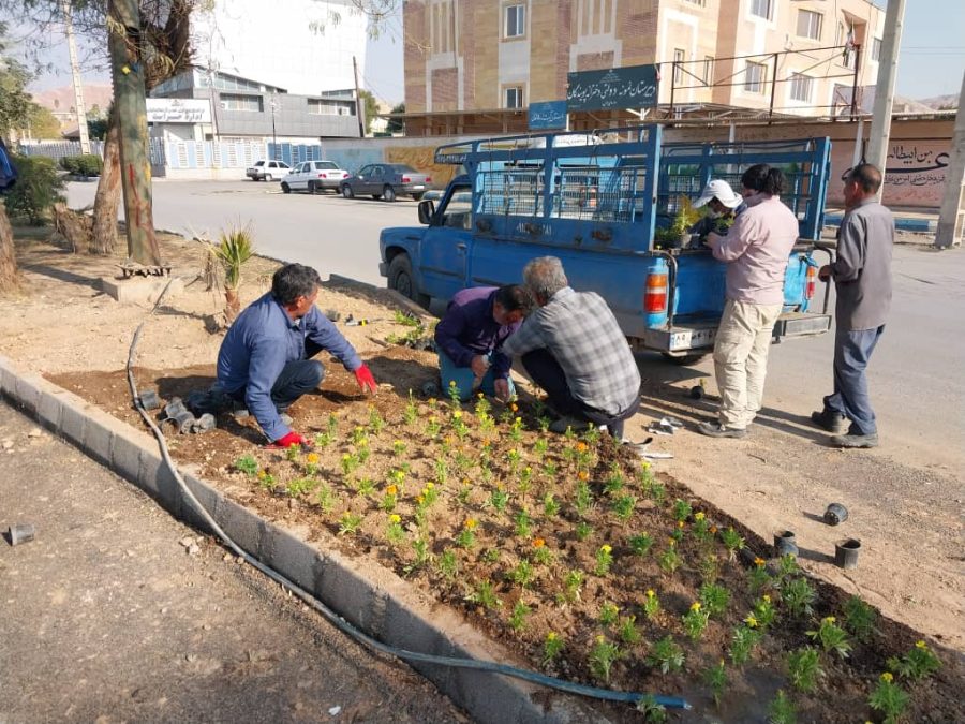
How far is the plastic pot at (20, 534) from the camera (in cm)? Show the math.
Endpoints: (6, 534), (35, 534)
Actual size: about 15.7 cm
Size in pixels = 35 - 6 = 29 px
Focal length: about 770 px
Depth = focal length * actual size / size in pixels = 770 * 15.7 / 29 = 416.9 cm
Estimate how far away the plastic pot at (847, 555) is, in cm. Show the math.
Endpoints: (849, 538), (849, 569)
Actual size: about 15.2 cm
Size in pixels = 569 - 538 = 31 px
Depth = focal length * actual size / size in pixels = 770 * 15.2 / 31 = 377.5 cm
